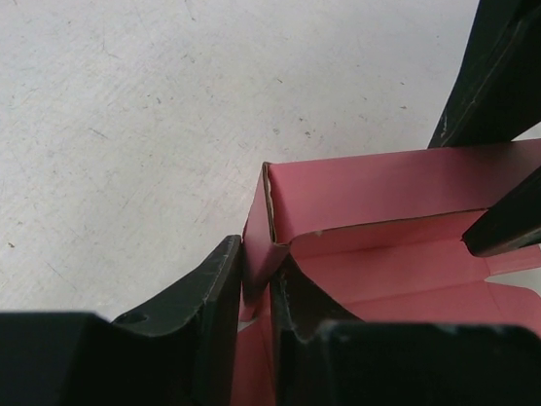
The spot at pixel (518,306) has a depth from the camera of 7.6 in.
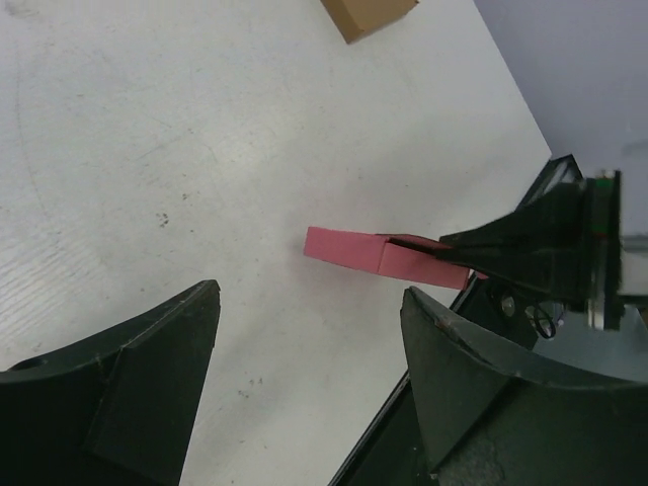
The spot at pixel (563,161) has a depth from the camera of 28.9 in.
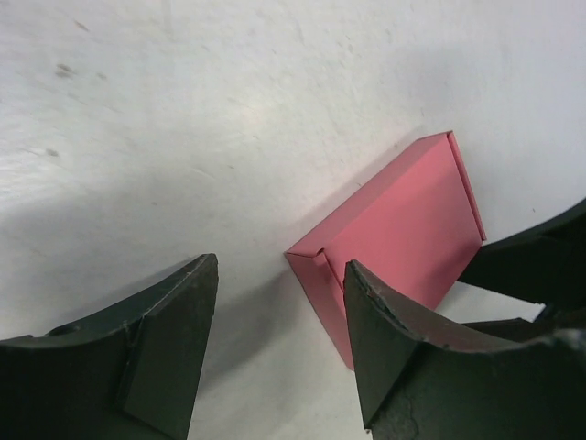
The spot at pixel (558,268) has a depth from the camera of 8.4 in.
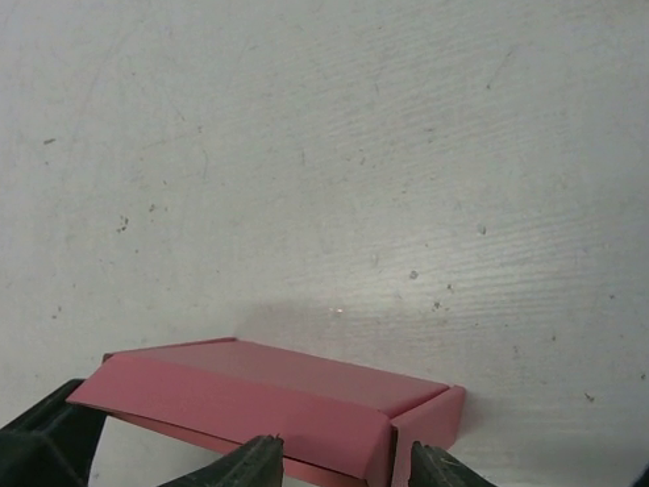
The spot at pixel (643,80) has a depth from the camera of 8.1 in.
